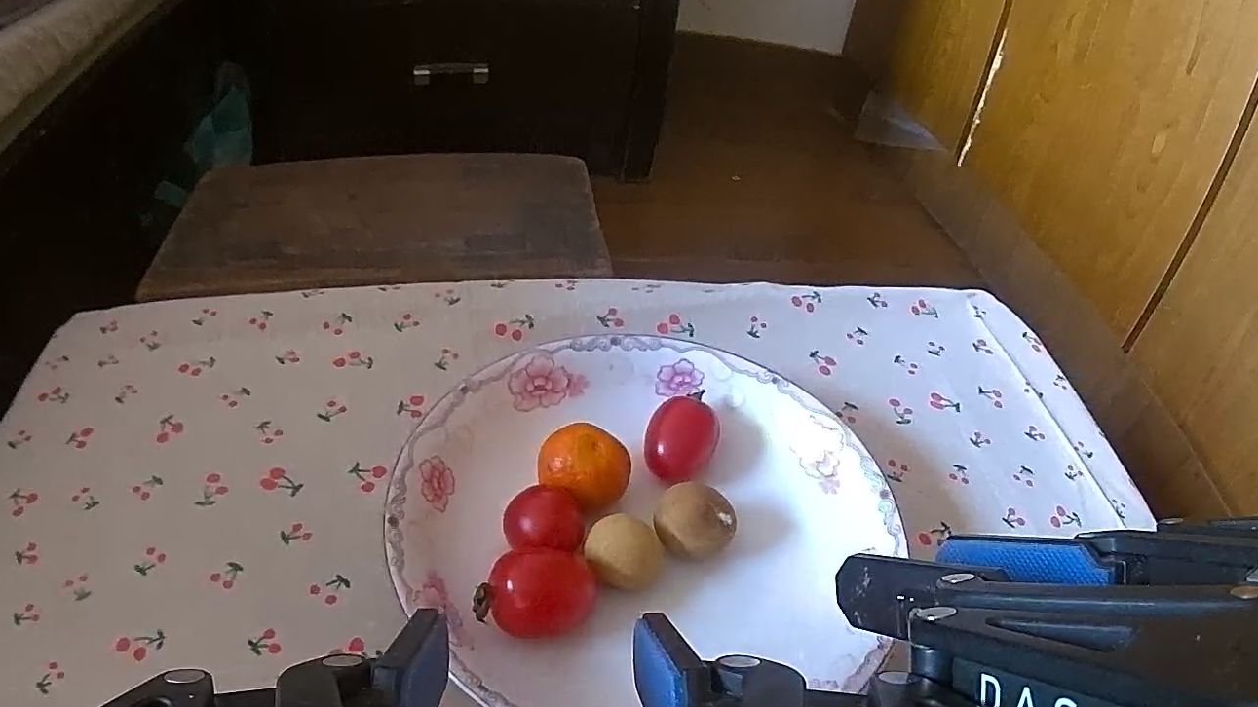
Q1. Please check if the round red tomato at column 539, row 591's width goes beyond 0.057 m. Answer yes or no.
A1. No.

Q2. Please check if the tangerine at column 583, row 459's width goes beyond 0.01 m. Answer yes or no.
A2. Yes.

Q3. Which one is deeper in the image, the tangerine at column 583, row 459 or the round red tomato at column 539, row 591?
A3. The tangerine.

Q4. What is the Euclidean distance between the tangerine at column 583, row 459 and the cherry-print cloth at column 176, row 494?
A4. 0.167 m.

Q5. Which has the larger distance to the camera, the wooden stool at column 414, row 217 or the cherry-print cloth at column 176, row 494?
A5. The wooden stool.

Q6. Give me the range from the camera to the flowered plate at column 804, row 485.
A6. 0.279 m.

